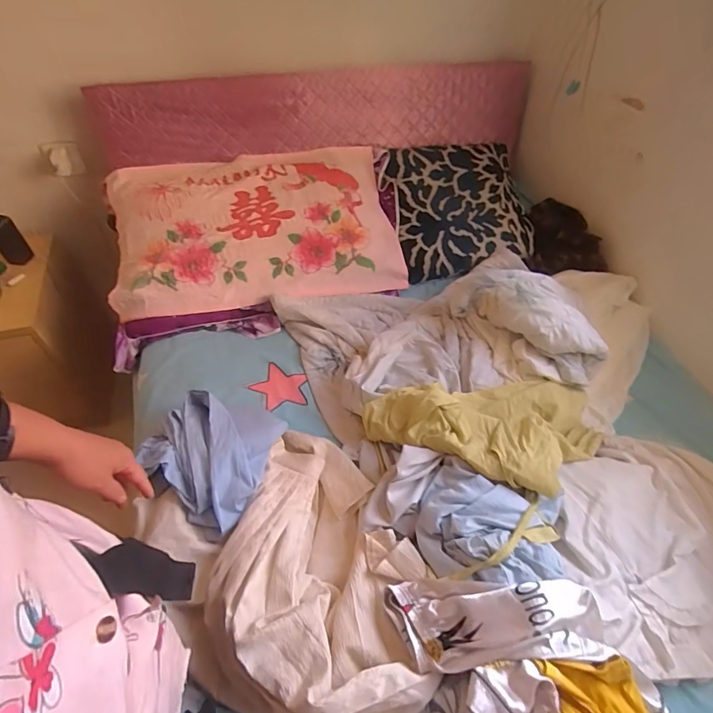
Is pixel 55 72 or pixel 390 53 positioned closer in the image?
pixel 55 72

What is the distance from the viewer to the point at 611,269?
1.18 metres

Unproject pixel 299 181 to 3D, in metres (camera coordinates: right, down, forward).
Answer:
(-0.166, -0.510, 1.257)

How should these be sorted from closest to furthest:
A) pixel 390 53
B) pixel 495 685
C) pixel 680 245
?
pixel 495 685, pixel 680 245, pixel 390 53

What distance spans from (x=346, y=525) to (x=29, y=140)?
134.4 centimetres

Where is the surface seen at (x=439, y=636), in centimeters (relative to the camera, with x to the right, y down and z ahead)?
(11.5, 38.8, 59.8)

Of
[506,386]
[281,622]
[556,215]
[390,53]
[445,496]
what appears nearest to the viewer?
[281,622]

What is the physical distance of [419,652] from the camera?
0.60 meters

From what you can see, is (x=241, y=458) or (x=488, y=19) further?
(x=488, y=19)

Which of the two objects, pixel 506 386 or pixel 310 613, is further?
pixel 506 386

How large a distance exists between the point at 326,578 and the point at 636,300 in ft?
3.33

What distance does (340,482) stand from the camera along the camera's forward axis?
0.81 metres

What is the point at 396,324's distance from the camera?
1.08 m

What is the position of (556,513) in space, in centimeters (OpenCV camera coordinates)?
(34.7, 27.2, 74.8)

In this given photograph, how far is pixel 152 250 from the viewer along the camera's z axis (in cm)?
109.9

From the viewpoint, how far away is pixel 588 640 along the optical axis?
0.59 metres

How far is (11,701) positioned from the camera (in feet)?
0.57

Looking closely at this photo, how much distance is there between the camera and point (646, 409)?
1087mm

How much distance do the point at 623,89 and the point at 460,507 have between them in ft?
3.67

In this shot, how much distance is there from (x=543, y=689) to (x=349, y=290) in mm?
911

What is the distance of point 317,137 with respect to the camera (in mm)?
1336

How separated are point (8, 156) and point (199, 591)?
130.9cm

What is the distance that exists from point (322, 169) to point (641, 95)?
829 millimetres
